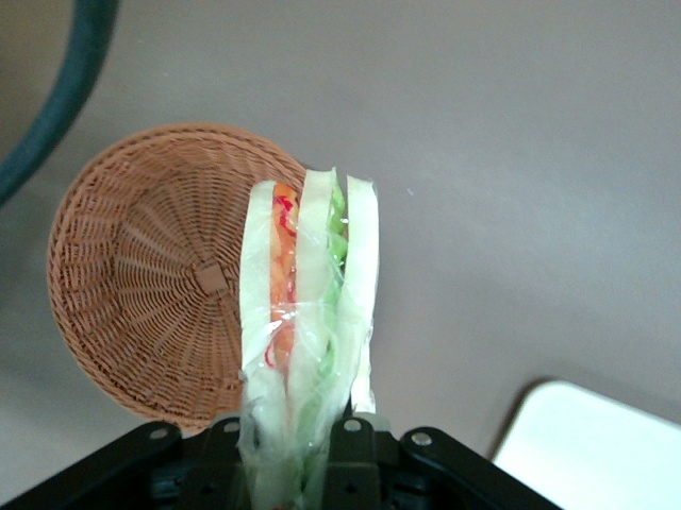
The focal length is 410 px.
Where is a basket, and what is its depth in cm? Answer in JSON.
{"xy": [150, 288], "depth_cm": 42.4}
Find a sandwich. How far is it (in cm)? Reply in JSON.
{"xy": [310, 299], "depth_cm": 13.0}
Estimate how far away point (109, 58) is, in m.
0.41
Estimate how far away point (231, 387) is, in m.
0.43
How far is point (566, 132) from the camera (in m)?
0.39
